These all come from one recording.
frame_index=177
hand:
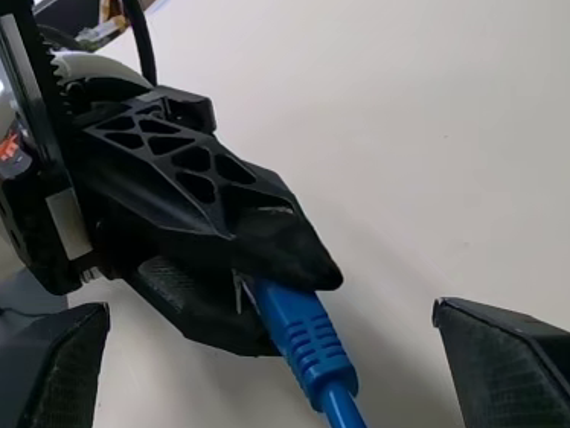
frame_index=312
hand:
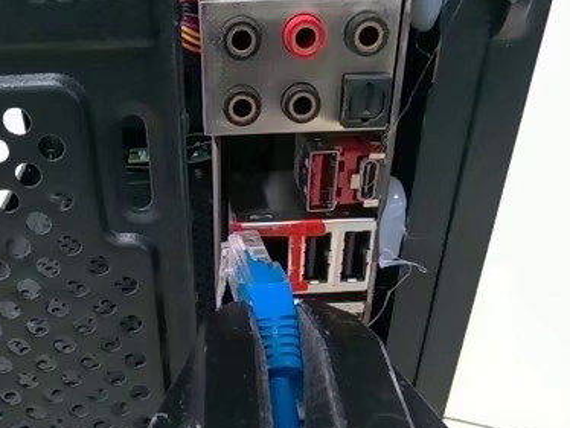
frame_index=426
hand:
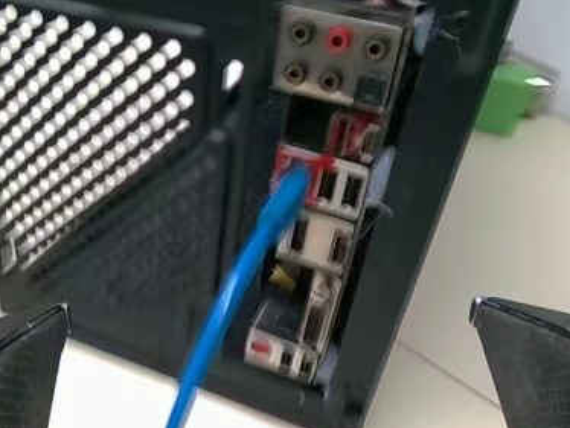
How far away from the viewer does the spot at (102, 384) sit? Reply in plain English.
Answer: Approximately 10.9 in.
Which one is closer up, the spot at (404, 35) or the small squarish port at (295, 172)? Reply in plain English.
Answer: Should be the spot at (404, 35).
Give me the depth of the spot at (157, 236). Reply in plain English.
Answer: It's roughly 9.2 in from the lens.
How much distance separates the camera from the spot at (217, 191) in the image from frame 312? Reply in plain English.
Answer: Somewhere near 5.1 in.
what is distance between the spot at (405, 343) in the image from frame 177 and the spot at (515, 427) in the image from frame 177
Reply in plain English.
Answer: approx 5.2 in
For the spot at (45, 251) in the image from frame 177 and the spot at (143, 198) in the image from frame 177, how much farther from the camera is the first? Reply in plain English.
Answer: Estimated 0.9 in.
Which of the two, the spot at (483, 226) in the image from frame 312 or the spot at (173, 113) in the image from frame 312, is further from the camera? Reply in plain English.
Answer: The spot at (483, 226) in the image from frame 312, by depth.
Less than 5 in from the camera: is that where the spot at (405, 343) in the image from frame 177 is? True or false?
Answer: false
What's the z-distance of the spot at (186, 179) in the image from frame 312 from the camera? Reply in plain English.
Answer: Its depth is about 4.8 in.
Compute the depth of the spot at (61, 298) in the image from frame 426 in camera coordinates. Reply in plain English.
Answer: The spot at (61, 298) in the image from frame 426 sits about 10.6 in away.
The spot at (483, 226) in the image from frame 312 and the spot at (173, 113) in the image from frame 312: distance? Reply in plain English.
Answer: ~2.9 in
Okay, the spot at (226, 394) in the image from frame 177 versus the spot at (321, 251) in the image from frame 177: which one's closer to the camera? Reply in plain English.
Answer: The closer one is the spot at (321, 251) in the image from frame 177.
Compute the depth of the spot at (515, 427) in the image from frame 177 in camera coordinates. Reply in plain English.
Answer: Depth: 3.1 in.
